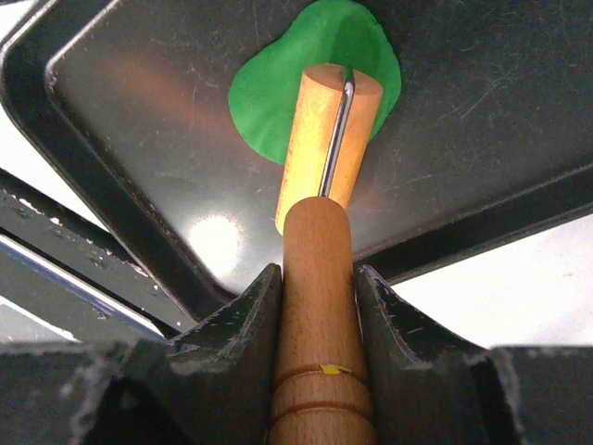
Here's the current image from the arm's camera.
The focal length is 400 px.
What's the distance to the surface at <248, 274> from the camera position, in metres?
about 0.312 metres

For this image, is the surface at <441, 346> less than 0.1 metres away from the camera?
yes

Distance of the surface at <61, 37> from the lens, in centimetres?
about 25.8 centimetres

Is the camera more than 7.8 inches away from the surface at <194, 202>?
yes

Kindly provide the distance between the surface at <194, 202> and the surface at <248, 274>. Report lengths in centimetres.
about 6.9 centimetres

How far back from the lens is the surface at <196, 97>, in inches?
about 10.1 inches

